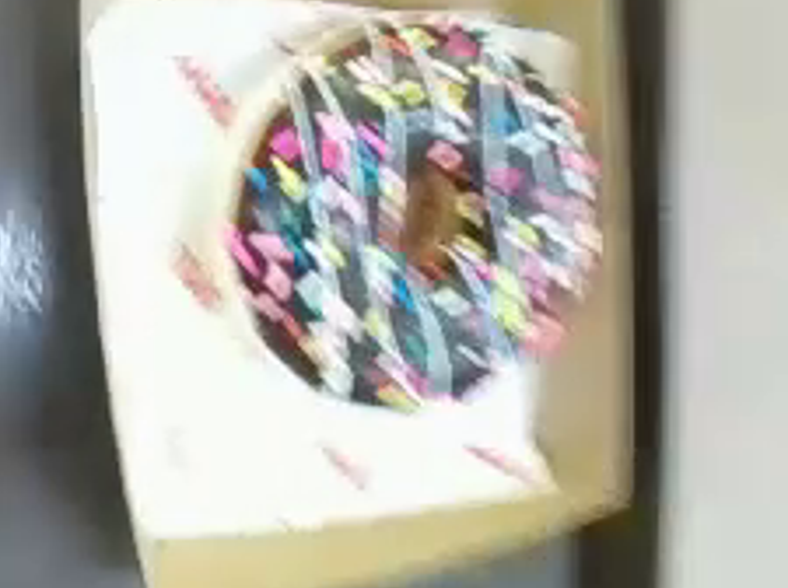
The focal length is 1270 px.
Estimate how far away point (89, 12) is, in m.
0.248
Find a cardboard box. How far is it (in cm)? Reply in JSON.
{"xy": [229, 575], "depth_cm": 28.8}
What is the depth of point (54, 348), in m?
0.288
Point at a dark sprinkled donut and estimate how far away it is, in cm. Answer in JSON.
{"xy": [415, 208], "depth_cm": 28.4}
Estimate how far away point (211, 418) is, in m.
0.283
